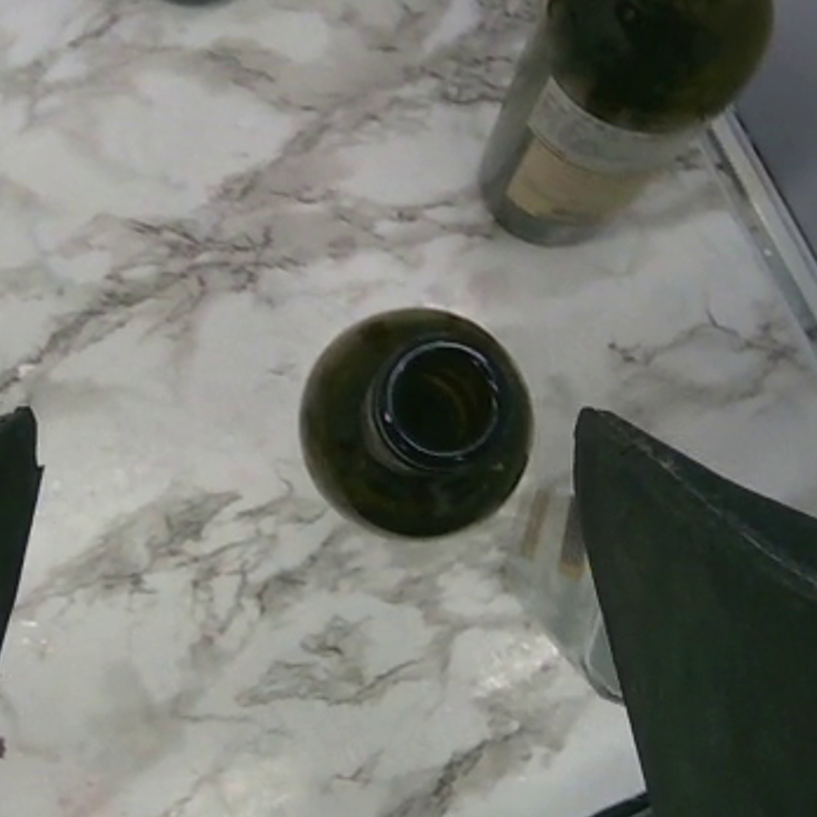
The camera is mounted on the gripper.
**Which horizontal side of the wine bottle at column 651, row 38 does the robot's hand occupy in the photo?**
Left

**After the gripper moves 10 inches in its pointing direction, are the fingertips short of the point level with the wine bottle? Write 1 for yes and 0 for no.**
0

